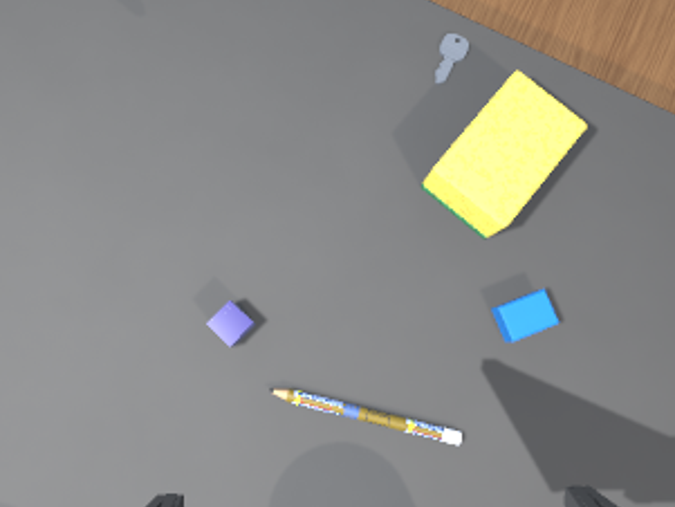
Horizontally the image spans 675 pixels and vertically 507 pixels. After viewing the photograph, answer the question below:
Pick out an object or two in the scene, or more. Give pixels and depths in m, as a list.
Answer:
- key [449, 54]: 0.386 m
- pen [368, 416]: 0.336 m
- block [229, 324]: 0.328 m
- sponge [503, 155]: 0.337 m

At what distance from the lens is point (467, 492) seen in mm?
340

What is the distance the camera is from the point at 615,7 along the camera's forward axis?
1430 millimetres

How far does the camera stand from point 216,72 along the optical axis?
0.376 m

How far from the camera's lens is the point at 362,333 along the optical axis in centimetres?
35.2

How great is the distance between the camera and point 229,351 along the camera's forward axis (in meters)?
0.345
